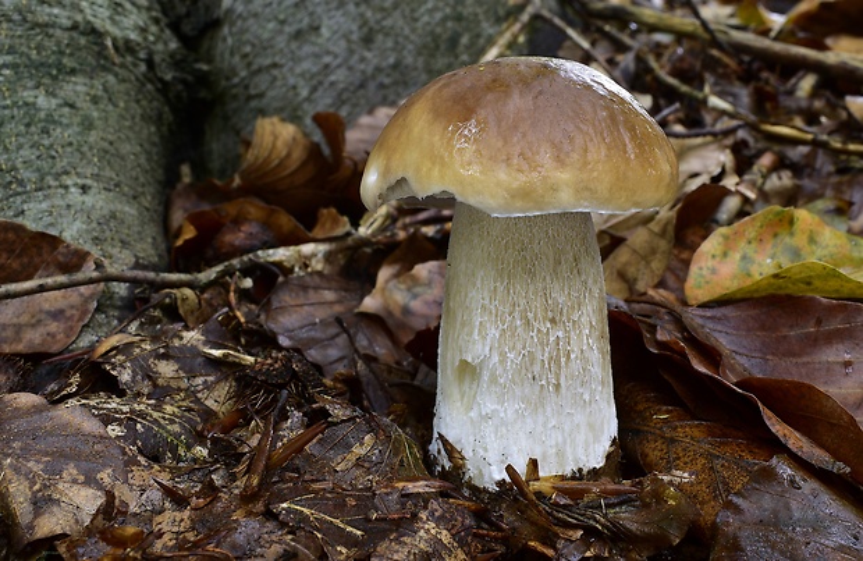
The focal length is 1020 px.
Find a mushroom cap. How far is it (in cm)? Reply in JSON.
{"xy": [522, 144], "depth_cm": 29.4}
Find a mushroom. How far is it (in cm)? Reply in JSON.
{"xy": [524, 249], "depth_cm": 33.3}
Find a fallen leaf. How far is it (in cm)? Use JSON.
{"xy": [685, 446], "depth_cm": 34.5}
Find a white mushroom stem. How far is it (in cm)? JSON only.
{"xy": [524, 345], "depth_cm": 33.5}
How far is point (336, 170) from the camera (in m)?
0.51
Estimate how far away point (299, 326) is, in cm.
40.3
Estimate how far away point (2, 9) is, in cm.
43.0
